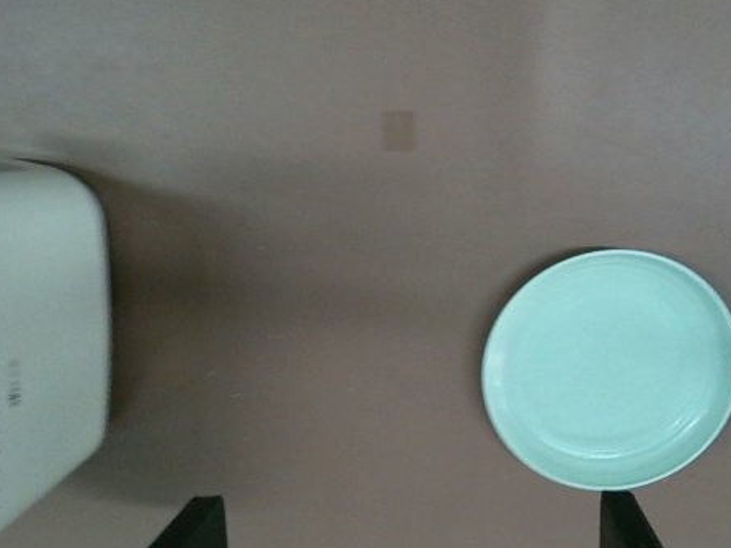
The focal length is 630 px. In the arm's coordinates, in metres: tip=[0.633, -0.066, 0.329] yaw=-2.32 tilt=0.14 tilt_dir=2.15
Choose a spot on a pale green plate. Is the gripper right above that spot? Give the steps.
Pale green plate: at (612, 367)
Spot straight below the gripper: (458, 250)
Error right in the picture ≈ 0.122 m
Error up in the picture ≈ -0.094 m
Picture right, in the arm's axes = (cos(yaw), sin(yaw)) = (cos(-2.32), sin(-2.32)) = (-0.681, -0.732)
Picture up, in the arm's axes = (-sin(yaw), cos(yaw)) = (0.732, -0.681)
Move = error right × picture right + error up × picture up = 0.122 × (-0.681, -0.732) + (-0.094) × (0.732, -0.681) = (-0.152, -0.025) m
Target = tip + move = (0.633, -0.066) + (-0.152, -0.025) = (0.481, -0.091) m
Distance to move = √((-0.152)² + (-0.025)²) = 0.154 m
Lined up (within 0.02 m)? 0.154 ≥ 0.02, so no
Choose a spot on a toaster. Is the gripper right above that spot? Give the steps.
Toaster: at (13, 361)
Spot straight below the gripper: (458, 250)
Error right in the picture ≈ -0.274 m
Error up in the picture ≈ -0.042 m
Picture right, in the arm's axes = (cos(yaw), sin(yaw)) = (cos(-2.32), sin(-2.32)) = (-0.681, -0.732)
Picture up, in the arm's axes = (-sin(yaw), cos(yaw)) = (0.732, -0.681)
Move = error right × picture right + error up × picture up = -0.274 × (-0.681, -0.732) + (-0.042) × (0.732, -0.681) = (0.156, 0.229) m
Target = tip + move = (0.633, -0.066) + (0.156, 0.229) = (0.789, 0.163) m
Distance to move = √(0.156² + 0.229²) = 0.277 m
Lined up (within 0.02 m)? 0.277 ≥ 0.02, so no
